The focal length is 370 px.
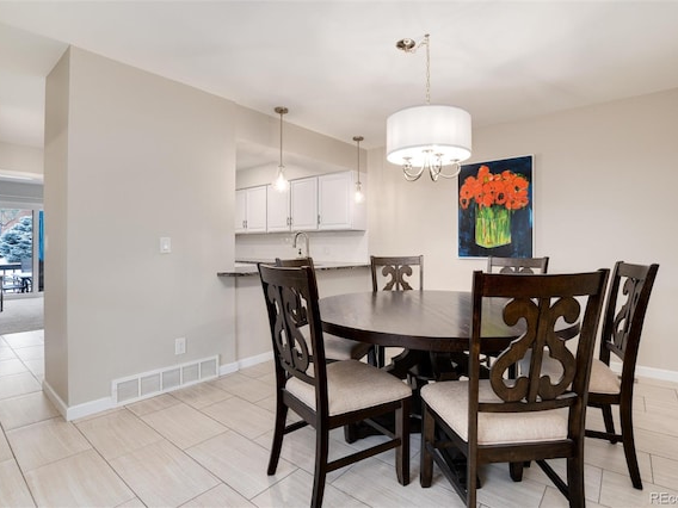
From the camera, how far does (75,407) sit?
7.81ft

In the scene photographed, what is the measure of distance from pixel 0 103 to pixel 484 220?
461 cm

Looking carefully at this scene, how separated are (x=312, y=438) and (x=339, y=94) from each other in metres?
2.58

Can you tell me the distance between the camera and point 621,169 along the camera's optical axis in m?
3.18

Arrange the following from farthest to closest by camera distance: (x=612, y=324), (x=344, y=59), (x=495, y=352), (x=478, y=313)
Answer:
1. (x=344, y=59)
2. (x=612, y=324)
3. (x=495, y=352)
4. (x=478, y=313)

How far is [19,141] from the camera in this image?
449cm

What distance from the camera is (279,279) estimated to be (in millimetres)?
1559

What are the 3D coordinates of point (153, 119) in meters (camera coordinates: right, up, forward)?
(-1.35, 0.98, 2.75)

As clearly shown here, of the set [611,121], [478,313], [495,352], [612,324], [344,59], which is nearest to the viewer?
[478,313]

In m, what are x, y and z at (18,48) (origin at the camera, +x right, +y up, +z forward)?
(-2.02, 1.30, 2.40)

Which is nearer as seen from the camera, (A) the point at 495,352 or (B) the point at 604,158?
(A) the point at 495,352

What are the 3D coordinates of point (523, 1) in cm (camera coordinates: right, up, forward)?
(96, 131, 192)

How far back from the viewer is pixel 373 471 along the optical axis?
1817mm

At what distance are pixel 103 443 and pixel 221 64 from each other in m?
2.47

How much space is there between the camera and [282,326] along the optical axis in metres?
1.68

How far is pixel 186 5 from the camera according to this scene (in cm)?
199

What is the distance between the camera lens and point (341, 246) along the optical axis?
5094mm

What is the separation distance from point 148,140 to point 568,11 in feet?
9.00

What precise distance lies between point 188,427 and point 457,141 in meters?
2.27

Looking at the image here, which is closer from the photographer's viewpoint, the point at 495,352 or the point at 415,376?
the point at 495,352

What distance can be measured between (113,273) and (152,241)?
335mm

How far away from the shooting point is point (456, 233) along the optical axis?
13.4 ft
